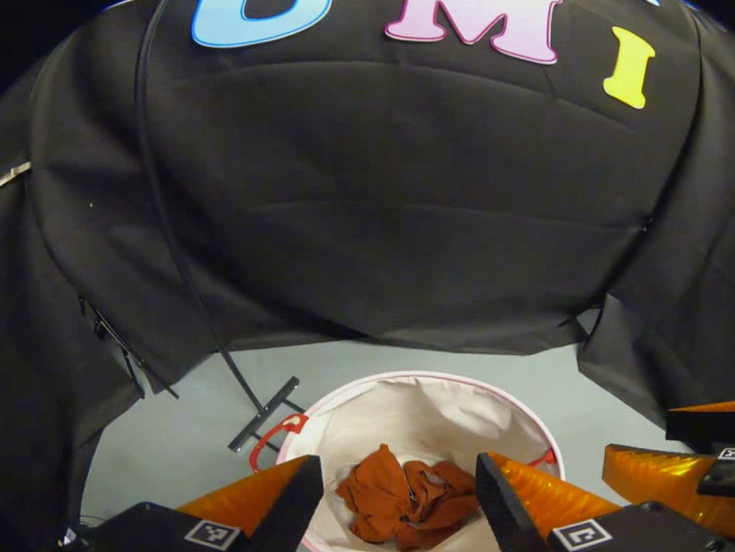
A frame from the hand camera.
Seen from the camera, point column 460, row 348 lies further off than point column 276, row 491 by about 38.3 cm.
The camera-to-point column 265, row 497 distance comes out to 7.7 cm.
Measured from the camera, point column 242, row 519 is 6.1 cm away.
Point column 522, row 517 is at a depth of 6.0 cm.
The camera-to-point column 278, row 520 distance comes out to 6.7 cm.
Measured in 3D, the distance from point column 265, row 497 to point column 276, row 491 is 0.5 cm.
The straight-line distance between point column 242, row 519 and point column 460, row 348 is 44.4 cm.
